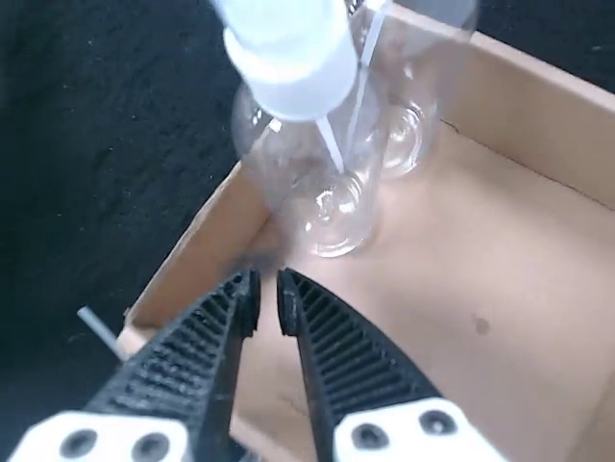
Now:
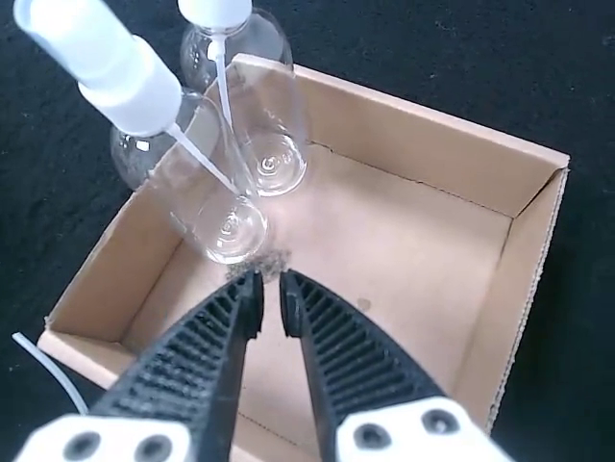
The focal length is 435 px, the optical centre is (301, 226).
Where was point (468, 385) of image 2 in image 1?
[608, 449]
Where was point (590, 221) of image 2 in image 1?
out of view
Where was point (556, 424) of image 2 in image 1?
out of view
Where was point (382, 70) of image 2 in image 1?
[530, 33]
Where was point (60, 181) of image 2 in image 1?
[129, 128]
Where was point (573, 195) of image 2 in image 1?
out of view
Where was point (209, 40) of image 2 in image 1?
out of view
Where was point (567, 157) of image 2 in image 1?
out of view
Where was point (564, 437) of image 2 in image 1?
out of view
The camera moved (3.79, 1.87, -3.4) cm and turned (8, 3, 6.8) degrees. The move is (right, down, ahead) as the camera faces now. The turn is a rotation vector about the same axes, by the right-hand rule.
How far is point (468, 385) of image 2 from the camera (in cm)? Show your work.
In image 1: (608, 449)
Lens distortion: small
Corrected for the turn = (608, 449) rotated by (-8, -3, -6.8) degrees = (626, 482)
Shift in x = 626 - 468 = 158 px
Pixels from centre = 626 - 301 = 325 px
Depth = (focal length * move right - pixels from centre * move ahead) / shift = (435 * 3.79 - 325 * (-3.4)) / 158 = (1648.65 - (-1105)) / 158 = 2753.65 / 158 = 17.4 cm
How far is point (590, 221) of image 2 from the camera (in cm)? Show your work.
In image 1: out of view, so can't triangulate
Estimated depth ~ 20.7 cm
